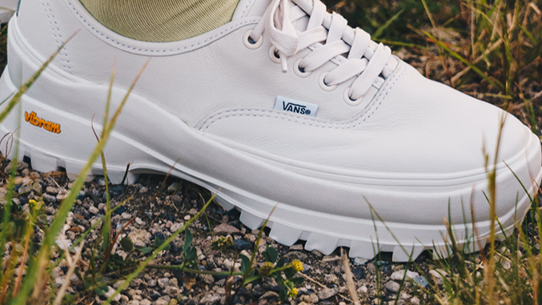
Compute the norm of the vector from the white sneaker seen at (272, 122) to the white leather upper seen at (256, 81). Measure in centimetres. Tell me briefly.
I get 2.3 centimetres.
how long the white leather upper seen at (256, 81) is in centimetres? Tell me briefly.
Around 26.8 centimetres long.
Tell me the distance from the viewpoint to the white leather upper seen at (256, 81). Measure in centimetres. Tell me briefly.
The camera is 57.3 centimetres from the white leather upper seen at (256, 81).
